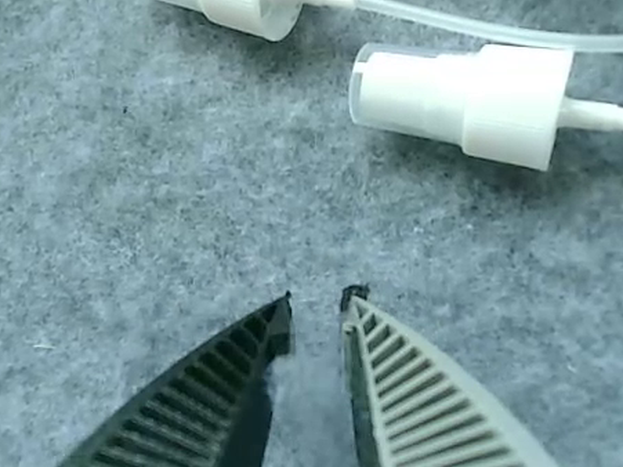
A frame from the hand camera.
**Question:** Can you tell how far the spot at (372, 201) is from the camera?
(1) 40.1 cm (2) 13.9 cm (3) 23.6 cm (4) 68.0 cm
**Answer:** (2) 13.9 cm

**Question:** Can you tell how far the spot at (307, 65) is from the camera?
(1) 30.9 cm (2) 14.6 cm
**Answer:** (2) 14.6 cm

**Question:** Can you tell how far the spot at (452, 26) is from the camera?
(1) 7.9 cm (2) 13.7 cm
**Answer:** (2) 13.7 cm

**Question:** Can you tell how far the spot at (294, 119) is from the camera?
(1) 14.6 cm (2) 62.5 cm (3) 30.2 cm (4) 129.5 cm
**Answer:** (1) 14.6 cm

